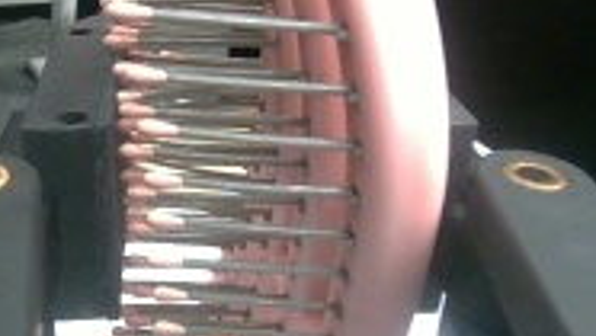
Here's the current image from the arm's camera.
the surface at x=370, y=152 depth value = 83 mm
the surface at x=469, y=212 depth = 89 mm
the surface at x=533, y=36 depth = 1249 mm
